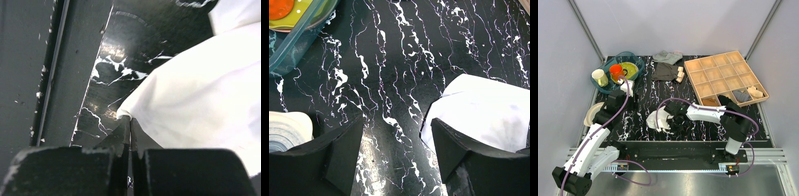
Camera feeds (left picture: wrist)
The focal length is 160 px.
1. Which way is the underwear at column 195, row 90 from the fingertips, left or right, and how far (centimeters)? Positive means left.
-6.0
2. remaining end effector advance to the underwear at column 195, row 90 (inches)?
0.7
